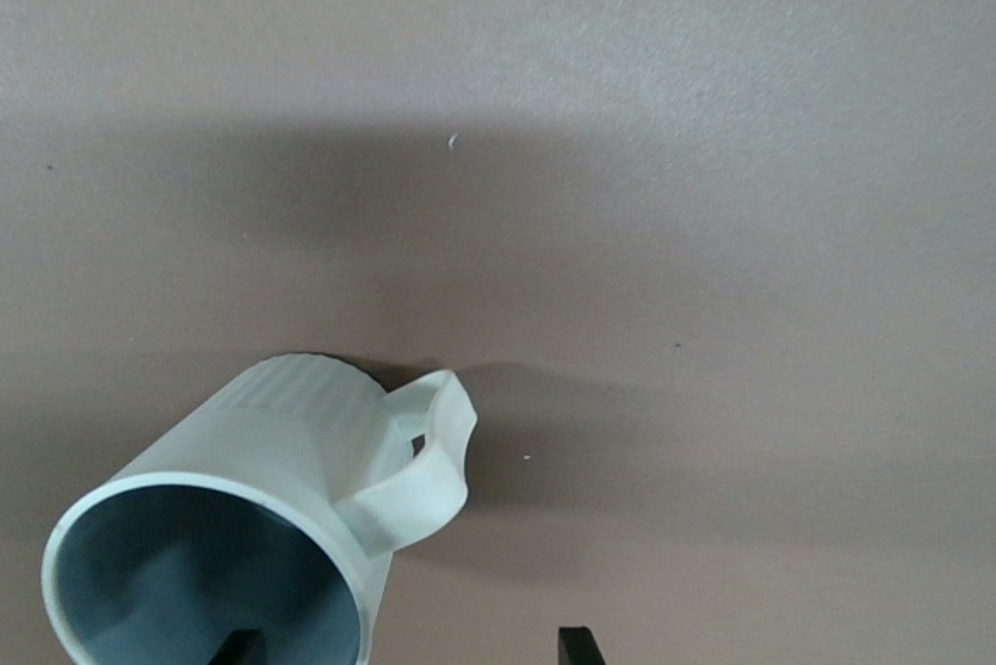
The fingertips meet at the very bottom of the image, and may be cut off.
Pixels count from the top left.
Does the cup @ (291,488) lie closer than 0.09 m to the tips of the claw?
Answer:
Yes.
